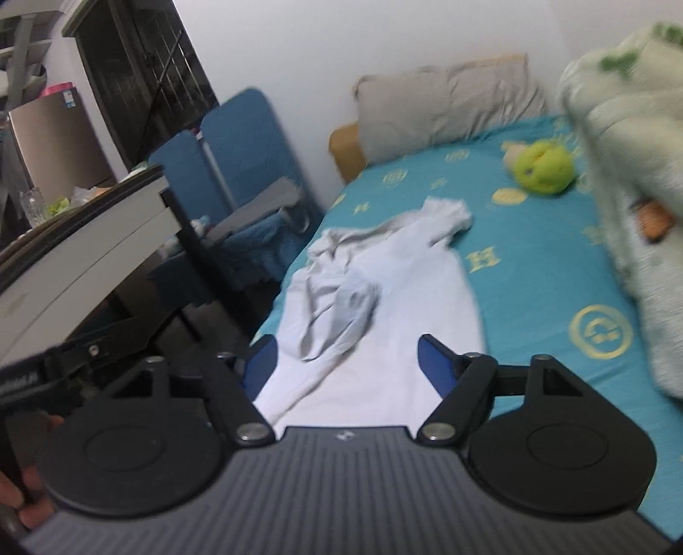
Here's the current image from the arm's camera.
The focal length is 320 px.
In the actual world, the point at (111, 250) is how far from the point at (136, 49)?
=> 159.2 centimeters.
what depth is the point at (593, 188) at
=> 29.5 centimeters.
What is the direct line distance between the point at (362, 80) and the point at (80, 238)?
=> 107.9 centimeters.
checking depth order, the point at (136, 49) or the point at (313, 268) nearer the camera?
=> The point at (313, 268).
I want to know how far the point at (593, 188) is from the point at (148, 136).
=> 205.1 centimeters.
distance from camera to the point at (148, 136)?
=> 152.3 centimeters.
